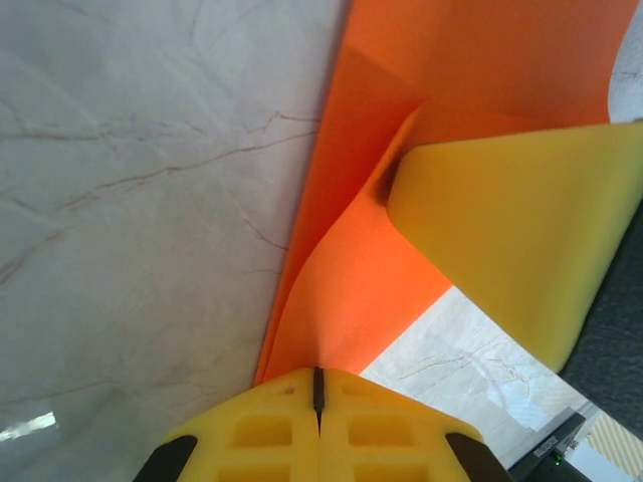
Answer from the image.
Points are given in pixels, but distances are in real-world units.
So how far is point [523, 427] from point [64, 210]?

Roughly 34 centimetres.

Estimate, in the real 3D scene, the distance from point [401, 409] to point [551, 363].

Roughly 3 centimetres.

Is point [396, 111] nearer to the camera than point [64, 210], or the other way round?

Point [64, 210].

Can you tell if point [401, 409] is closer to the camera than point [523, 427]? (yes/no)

Yes.

